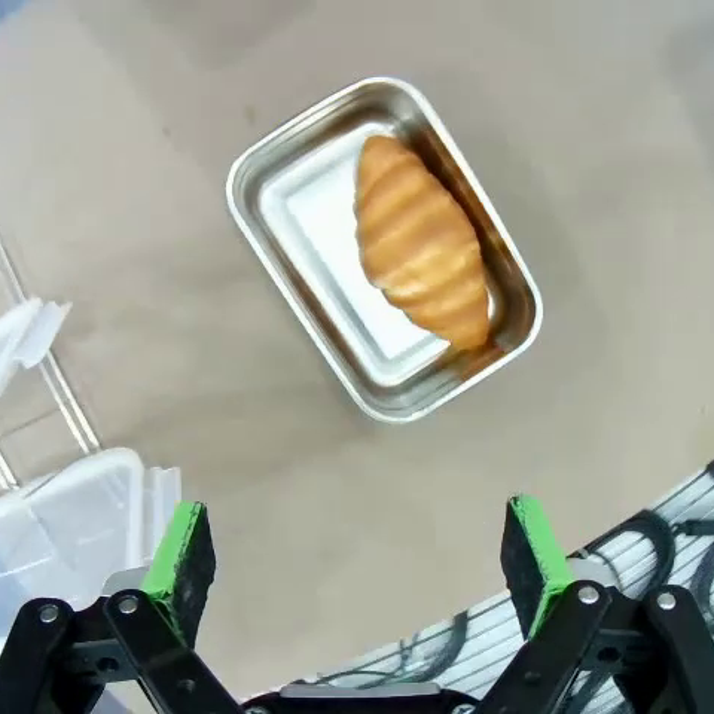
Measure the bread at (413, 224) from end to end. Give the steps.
True size ≈ 12.7 cm
Edges: (393, 139), (439, 335)
Apparent size = √((439 − 393)² + (335 − 139)²) = 201 px
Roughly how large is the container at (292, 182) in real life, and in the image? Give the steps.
True size ≈ 18.7 cm
Edges: (303, 114), (471, 384)
Apparent size = √((471 − 303)² + (384 − 114)²) = 318 px
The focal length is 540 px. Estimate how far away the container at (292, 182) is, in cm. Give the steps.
Distance from the camera = focal length × true size ÷ apparent size = 540 × 18.7 ÷ 318 = 31.8 cm
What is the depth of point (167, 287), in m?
0.353
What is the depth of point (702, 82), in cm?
32.9
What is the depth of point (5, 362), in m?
0.233
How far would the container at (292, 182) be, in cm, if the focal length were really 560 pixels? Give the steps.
Distance from the camera = focal length × true size ÷ apparent size = 560 × 18.7 ÷ 318 = 32.9 cm
